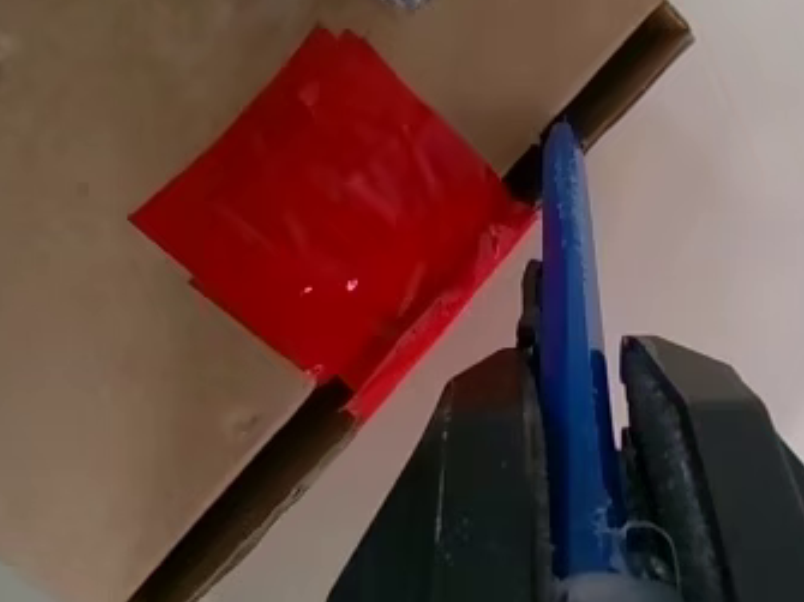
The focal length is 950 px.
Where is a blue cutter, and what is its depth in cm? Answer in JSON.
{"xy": [574, 322], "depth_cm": 8.6}
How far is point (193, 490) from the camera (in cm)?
12.0
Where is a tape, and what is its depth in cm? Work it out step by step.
Location: (322, 202)
Opposite edges: (236, 120), (444, 325)
Size in pixels = √((444 − 236)² + (325 − 120)²) = 292 px
True size ≈ 3.8 cm
Depth = focal length × true size ÷ size in pixels = 950 × 3.8 ÷ 292 = 12.4 cm
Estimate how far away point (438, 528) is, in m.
0.066
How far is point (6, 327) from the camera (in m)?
0.114
